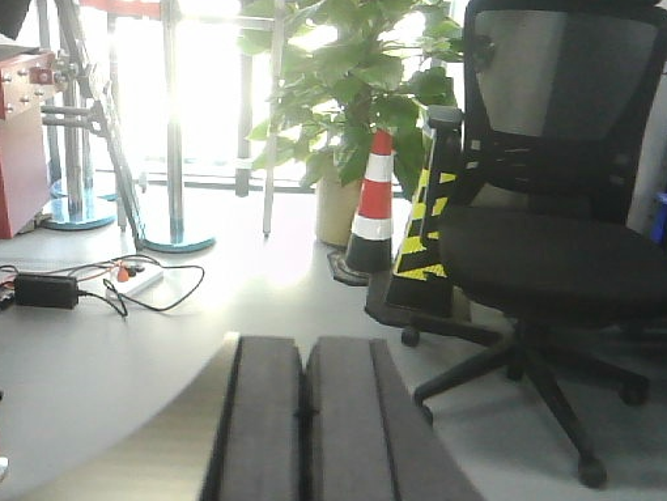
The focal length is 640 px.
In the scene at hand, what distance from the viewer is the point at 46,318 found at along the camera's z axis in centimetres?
178.5

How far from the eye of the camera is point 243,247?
234.7 cm

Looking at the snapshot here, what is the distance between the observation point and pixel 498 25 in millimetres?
1591

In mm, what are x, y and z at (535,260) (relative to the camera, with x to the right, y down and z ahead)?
(396, 20, 1306)

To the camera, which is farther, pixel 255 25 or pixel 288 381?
pixel 255 25

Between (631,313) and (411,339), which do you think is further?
(411,339)

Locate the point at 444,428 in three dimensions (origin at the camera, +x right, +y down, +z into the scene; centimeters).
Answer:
(24.9, 40.3, 149.7)

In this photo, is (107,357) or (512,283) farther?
(107,357)

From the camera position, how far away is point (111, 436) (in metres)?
1.37

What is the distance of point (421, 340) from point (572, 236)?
56.8 centimetres

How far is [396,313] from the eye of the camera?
6.248 feet

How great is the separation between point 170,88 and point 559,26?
1.22 m

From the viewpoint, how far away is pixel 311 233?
2.54 m

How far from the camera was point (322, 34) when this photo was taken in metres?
2.15

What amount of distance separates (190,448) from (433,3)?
220.9 cm

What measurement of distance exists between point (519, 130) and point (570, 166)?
163 mm

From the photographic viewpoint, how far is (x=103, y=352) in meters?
1.65

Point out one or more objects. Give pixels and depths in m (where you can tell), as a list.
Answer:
- red-and-white traffic cone (374,206): 2.116 m
- leafy potted plant (353,75): 2.070 m
- yellow-and-black striped hazard sign (425,238)
